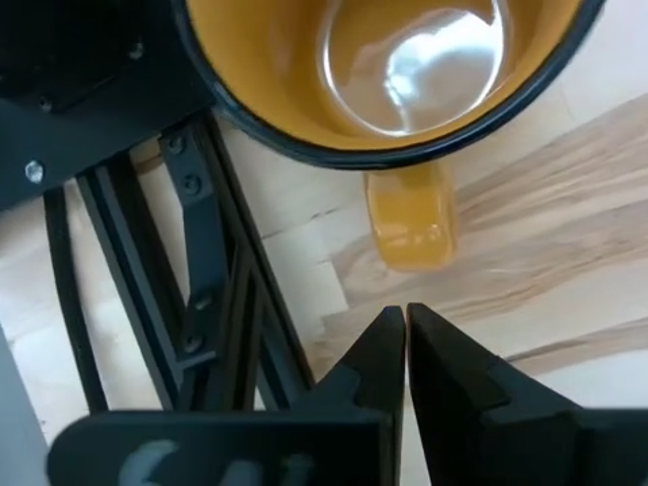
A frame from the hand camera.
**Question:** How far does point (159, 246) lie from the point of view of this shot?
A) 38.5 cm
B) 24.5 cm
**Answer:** B

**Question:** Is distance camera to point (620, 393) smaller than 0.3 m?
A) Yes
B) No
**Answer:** A

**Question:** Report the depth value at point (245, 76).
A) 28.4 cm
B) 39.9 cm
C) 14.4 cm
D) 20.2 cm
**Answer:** C

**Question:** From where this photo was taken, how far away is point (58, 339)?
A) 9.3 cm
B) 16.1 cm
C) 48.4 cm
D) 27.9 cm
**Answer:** D

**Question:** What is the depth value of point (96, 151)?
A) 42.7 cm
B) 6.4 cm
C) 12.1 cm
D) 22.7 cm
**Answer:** D

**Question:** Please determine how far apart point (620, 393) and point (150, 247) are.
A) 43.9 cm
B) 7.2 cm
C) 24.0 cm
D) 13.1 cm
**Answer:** C

